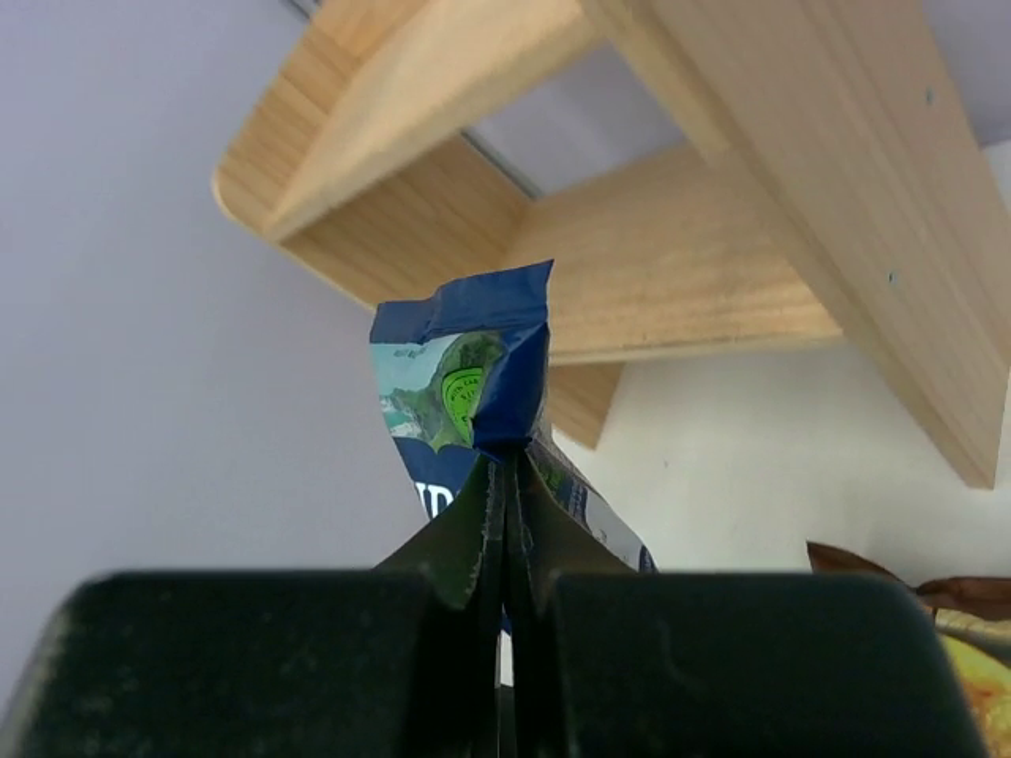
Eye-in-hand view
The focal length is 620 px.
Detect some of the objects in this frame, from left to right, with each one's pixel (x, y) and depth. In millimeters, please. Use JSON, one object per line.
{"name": "wooden shelf", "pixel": [833, 180], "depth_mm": 283}
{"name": "brown object", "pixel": [989, 599], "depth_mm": 345}

